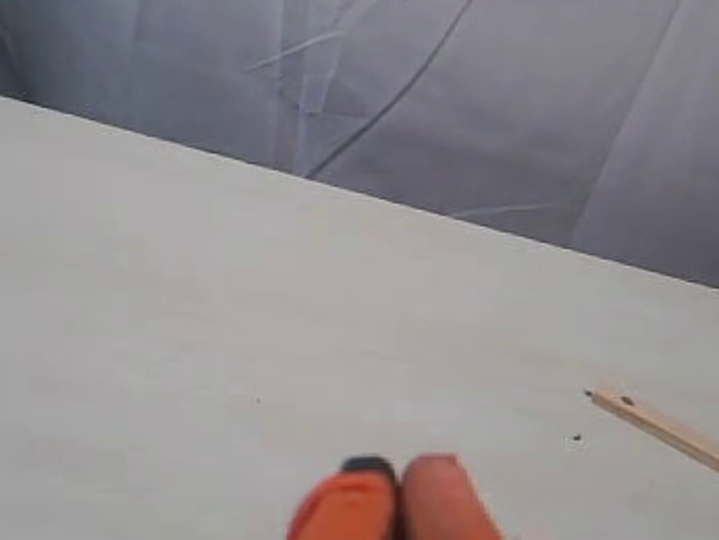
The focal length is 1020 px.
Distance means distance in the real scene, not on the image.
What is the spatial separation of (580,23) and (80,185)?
414mm

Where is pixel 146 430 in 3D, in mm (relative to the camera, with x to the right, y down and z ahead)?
(-88, 67, 429)

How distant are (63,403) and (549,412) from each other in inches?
9.98

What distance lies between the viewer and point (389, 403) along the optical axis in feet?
1.650

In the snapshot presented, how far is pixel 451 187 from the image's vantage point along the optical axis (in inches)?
34.27

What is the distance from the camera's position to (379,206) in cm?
70.8

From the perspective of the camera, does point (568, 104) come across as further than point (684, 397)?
Yes

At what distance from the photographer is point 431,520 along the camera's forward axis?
0.098 metres

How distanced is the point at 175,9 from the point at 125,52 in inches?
2.33

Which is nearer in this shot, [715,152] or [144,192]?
[144,192]

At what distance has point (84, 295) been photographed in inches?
19.66

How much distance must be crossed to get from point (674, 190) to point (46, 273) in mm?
558

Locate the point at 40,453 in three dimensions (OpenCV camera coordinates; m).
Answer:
(-0.122, 0.070, 0.399)

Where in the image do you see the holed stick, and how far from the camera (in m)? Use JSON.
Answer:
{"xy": [690, 443], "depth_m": 0.557}

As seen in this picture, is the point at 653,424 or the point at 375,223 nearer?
the point at 653,424

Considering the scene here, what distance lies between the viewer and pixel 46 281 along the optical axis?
500 mm

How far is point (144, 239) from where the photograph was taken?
566 mm

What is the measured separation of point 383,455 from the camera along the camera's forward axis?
0.466m
